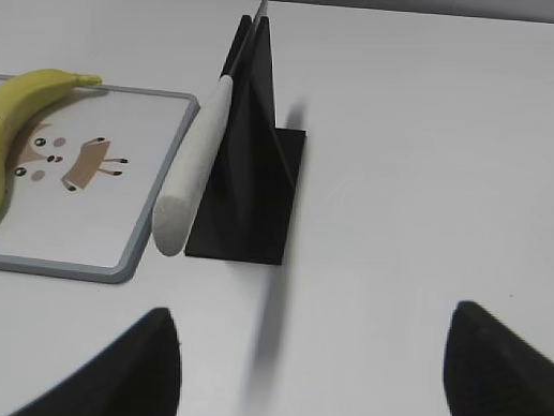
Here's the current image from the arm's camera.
Prompt: Is the knife handle near 191,171 to the gripper's left or to its right?
Response: left

Prompt: Camera distance of the knife handle near 191,171?
Response: 0.267 m

